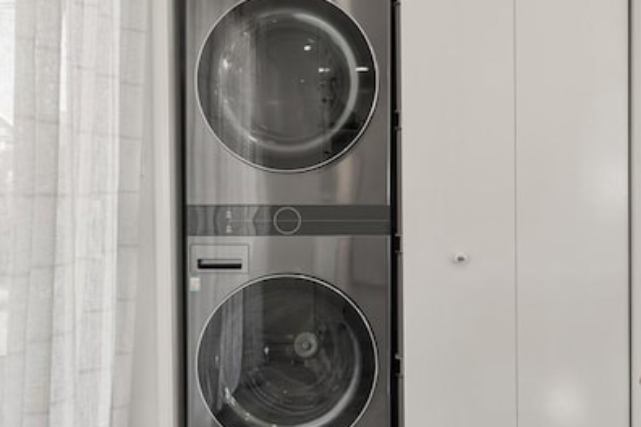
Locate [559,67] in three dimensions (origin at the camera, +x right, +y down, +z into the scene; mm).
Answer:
(837, -515, 2285)

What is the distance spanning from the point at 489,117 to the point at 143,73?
3.93 ft

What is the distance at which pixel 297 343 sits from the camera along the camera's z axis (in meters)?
2.39

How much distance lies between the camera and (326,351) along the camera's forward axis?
2392mm

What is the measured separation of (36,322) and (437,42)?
153cm

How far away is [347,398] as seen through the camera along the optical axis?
2.39 metres

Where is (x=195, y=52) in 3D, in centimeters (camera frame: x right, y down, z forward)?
(-43, -56, 238)

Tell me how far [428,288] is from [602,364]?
2.22 ft

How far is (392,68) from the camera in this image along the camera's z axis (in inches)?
95.9

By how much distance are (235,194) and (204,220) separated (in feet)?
0.47

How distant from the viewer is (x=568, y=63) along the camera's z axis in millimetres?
2282

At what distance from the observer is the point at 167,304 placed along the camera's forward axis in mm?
2405

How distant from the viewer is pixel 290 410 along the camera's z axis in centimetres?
241

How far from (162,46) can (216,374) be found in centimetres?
116

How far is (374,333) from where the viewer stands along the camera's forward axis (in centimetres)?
237

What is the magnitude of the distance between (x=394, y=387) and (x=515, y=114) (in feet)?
3.59

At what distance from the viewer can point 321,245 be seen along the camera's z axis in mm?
2366

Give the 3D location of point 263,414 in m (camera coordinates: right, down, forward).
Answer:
(-0.20, 0.72, 2.41)
